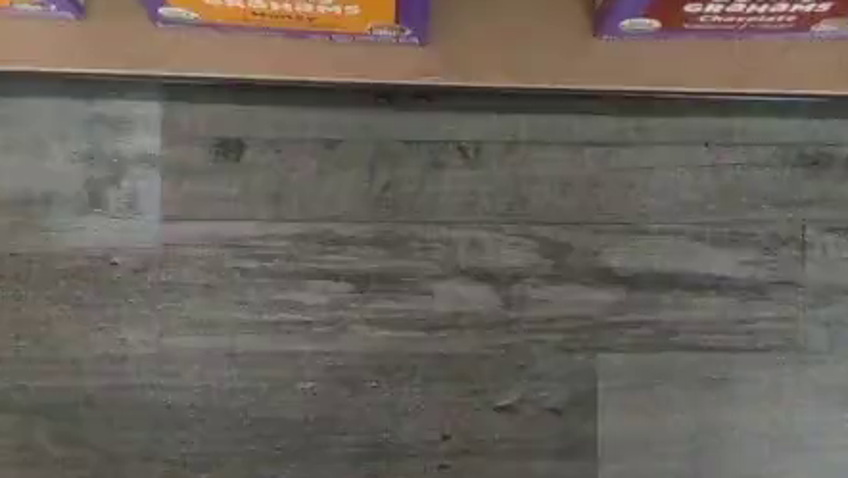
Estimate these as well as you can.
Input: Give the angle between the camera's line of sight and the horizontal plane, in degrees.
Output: 82
